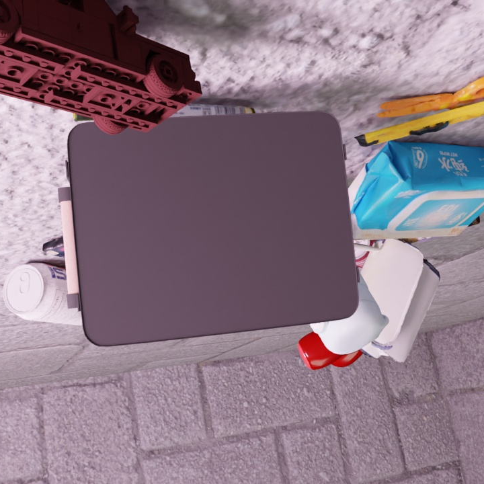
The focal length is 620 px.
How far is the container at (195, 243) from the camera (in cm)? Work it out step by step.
Edge pixels: (73, 228), (351, 228)
True size across the line of sight ≈ 23.1 cm
Apparent size = 351 - 73 = 278 px
Distance from the camera = focal length · true size / apparent size = 620 · 23.1 / 278 = 51.5 cm
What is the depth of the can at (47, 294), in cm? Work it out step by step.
Edge pixels: (8, 308), (77, 309)
True size across the line of sight ≈ 9.8 cm
Apparent size = √((77 - 8)² + (309 - 308)²) = 69 px
Distance from the camera = focal length · true size / apparent size = 620 · 9.8 / 69 = 88.1 cm
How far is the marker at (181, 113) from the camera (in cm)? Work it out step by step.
Edge pixels: (72, 116), (252, 108)
True size across the line of sight ≈ 14.1 cm
Apparent size = √((252 - 72)² + (116 - 108)²) = 180 px
Distance from the camera = focal length · true size / apparent size = 620 · 14.1 / 180 = 48.6 cm
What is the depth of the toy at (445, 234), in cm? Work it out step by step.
Edge pixels: (418, 237), (464, 230)
True size across the line of sight ≈ 7.2 cm
Apparent size = √((464 - 418)² + (237 - 230)²) = 47 px
Distance from the camera = focal length · true size / apparent size = 620 · 7.2 / 47 = 95.0 cm
